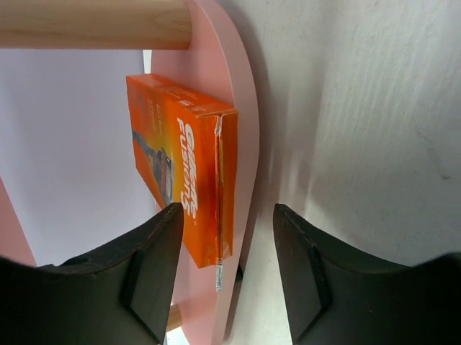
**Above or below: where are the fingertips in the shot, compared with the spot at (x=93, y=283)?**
above

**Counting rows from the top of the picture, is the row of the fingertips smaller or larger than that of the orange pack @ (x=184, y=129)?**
larger

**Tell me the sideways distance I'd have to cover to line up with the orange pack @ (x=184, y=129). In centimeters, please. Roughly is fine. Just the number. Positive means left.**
+2

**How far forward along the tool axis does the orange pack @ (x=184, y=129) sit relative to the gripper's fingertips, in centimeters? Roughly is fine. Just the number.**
4

